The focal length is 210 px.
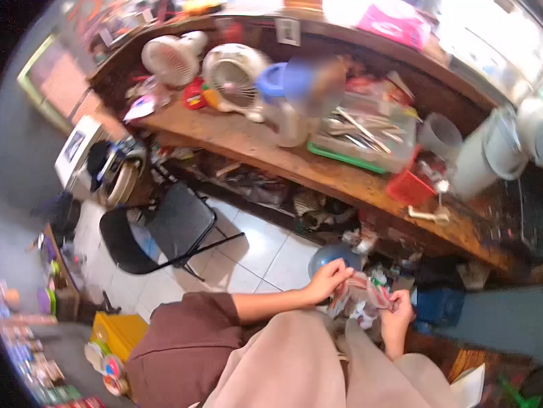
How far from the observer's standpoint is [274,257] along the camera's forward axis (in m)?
1.439

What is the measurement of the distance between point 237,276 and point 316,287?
3.831 ft

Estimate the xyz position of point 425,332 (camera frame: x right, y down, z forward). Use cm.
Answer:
(106.5, 91.6, 95.9)

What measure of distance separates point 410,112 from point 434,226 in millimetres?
361

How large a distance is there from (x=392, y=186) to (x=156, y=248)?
1640 mm

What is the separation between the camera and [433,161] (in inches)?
15.92

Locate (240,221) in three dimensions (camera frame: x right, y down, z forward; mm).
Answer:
(-228, 125, 1536)

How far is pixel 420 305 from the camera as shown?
1086mm

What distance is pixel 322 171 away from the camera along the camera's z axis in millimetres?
565

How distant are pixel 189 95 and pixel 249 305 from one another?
764 mm

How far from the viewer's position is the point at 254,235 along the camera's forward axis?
4.979 ft

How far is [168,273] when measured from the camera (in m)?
1.537

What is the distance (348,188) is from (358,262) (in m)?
0.694

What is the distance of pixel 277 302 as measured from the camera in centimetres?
37.2

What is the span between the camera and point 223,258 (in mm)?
1503

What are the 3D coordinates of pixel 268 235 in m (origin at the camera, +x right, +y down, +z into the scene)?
(-0.020, 0.222, 1.469)

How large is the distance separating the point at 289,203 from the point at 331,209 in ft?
0.642

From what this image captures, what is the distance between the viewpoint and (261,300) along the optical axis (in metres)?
0.372
